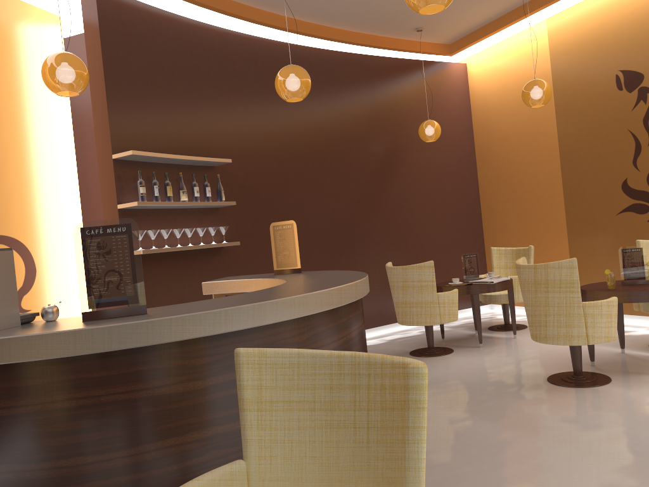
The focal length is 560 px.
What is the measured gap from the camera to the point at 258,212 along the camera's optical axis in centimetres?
645

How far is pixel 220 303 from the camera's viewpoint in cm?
253

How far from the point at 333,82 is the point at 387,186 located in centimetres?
157

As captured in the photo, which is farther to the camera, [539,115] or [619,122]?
[539,115]

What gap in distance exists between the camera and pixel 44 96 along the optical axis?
17.4 feet

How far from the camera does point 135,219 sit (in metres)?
5.15

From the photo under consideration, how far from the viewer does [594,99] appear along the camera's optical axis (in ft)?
22.1

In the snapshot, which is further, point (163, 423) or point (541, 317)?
point (541, 317)

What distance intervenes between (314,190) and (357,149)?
37.1 inches

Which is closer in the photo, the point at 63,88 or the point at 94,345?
the point at 94,345

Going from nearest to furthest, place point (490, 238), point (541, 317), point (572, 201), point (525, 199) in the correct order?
point (541, 317), point (572, 201), point (525, 199), point (490, 238)

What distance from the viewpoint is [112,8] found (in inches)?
202

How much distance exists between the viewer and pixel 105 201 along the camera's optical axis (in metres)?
5.06

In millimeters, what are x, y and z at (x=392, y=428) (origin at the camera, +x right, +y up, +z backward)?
(188, -510, -1547)

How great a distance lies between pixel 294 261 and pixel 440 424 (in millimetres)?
1593

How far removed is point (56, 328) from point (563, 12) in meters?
7.04

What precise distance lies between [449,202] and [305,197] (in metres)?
2.49

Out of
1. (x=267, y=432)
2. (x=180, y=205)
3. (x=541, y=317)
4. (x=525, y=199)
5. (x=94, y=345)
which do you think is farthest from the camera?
(x=525, y=199)

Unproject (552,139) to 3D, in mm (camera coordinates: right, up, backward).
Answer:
(2973, 1348, -7313)

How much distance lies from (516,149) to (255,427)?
701 centimetres

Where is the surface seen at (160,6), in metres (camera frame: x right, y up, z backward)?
(-1.67, 2.42, -5.73)

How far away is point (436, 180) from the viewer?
8224 millimetres

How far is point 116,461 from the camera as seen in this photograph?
217cm
